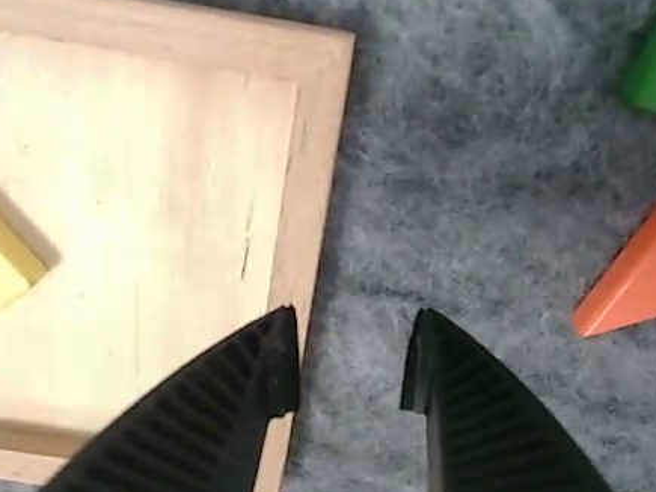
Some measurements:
| the wooden tray at [320, 147] depth (inches) | 5.5 |
| estimated depth of the spot at pixel [643, 29] (inches) | 5.3 |
| the spot at pixel [489, 153] to the wooden tray at [320, 147] straight line (inches) | 1.5 |
| measured depth of the spot at pixel [77, 421] (inches) | 7.0 |
